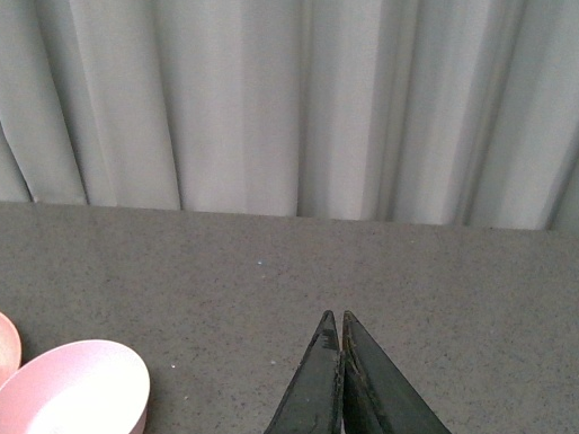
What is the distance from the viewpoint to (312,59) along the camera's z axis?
0.575 metres

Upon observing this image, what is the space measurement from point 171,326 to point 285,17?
0.374 m

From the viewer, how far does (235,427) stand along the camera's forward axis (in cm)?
37.8

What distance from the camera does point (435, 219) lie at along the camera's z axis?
68.1 centimetres

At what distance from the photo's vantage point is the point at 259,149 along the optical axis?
614 millimetres

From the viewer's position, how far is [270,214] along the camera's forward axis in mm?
674

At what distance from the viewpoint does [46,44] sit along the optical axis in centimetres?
57.1

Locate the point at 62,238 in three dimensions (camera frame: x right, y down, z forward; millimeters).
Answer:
(-311, 29, 612)

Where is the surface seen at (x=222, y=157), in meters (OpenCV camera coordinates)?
(-0.094, -0.084, 0.631)

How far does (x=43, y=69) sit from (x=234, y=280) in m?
0.364

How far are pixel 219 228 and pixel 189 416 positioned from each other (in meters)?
0.296

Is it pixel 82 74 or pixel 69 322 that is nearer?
pixel 69 322

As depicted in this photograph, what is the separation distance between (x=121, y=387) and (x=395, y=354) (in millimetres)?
262

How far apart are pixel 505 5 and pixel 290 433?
60.1 centimetres

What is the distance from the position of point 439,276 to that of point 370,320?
0.126 m

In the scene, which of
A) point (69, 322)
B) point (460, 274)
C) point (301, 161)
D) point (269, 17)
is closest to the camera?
point (69, 322)

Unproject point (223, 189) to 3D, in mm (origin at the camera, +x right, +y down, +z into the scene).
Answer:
(-97, -40, 662)

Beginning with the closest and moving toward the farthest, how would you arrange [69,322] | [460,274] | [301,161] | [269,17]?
[69,322] → [269,17] → [460,274] → [301,161]

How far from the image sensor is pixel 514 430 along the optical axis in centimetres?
38.1

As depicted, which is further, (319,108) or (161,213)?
(161,213)

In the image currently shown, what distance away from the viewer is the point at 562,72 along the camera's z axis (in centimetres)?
56.2

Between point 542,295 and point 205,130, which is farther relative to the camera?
point 205,130

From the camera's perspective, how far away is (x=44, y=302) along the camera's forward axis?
19.95 inches
